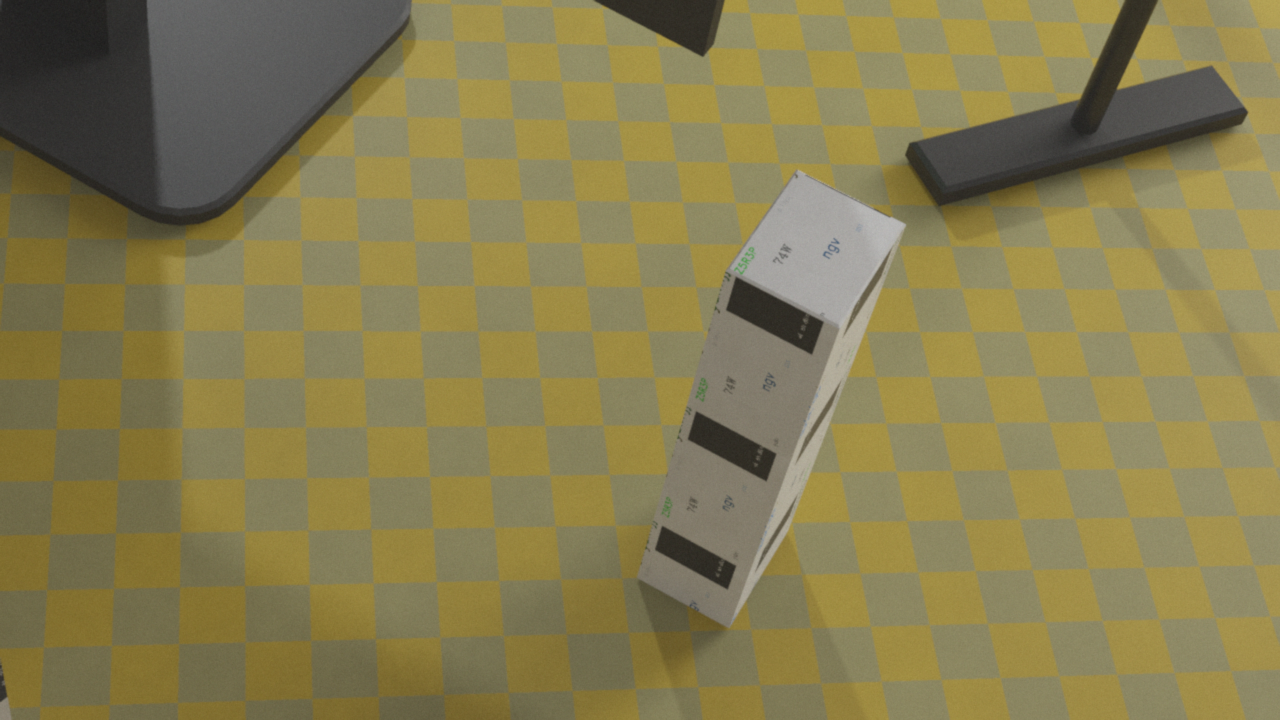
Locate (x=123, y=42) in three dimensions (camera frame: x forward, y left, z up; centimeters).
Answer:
(87.5, 21.1, 13.0)

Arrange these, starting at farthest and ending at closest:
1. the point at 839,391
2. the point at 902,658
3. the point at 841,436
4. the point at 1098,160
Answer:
the point at 1098,160
the point at 841,436
the point at 902,658
the point at 839,391

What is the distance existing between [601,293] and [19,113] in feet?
0.789

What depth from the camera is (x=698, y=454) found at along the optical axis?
2.300 ft

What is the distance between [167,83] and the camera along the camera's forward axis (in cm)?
86.6

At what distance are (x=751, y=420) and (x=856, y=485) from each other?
0.483ft

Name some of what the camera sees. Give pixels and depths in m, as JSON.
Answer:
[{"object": "box", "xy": [766, 392], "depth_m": 0.661}]

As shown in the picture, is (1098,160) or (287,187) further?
(1098,160)

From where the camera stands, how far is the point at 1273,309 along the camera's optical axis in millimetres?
897

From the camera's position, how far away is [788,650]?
764mm

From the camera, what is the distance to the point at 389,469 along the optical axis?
0.784m

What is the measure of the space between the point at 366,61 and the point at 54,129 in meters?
0.131

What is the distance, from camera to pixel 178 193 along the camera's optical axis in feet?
2.734

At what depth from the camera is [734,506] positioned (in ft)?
2.334

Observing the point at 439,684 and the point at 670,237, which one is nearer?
the point at 439,684

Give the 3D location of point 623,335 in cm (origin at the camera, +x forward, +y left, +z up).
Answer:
(83.7, 0.6, 1.0)

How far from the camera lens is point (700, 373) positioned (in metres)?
0.671

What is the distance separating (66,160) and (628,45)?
0.808 feet
